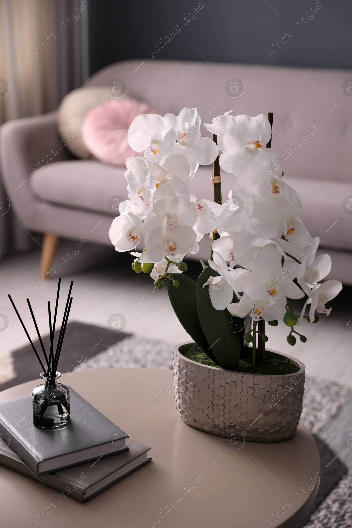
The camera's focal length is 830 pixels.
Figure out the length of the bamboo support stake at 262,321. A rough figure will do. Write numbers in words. forty-six centimetres
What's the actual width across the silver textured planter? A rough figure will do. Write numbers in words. twenty-three centimetres
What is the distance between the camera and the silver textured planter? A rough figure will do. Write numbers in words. one hundred forty-six centimetres
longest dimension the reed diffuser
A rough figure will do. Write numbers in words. twenty-six centimetres
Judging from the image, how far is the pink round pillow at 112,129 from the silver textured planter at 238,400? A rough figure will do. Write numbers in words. two hundred nineteen centimetres
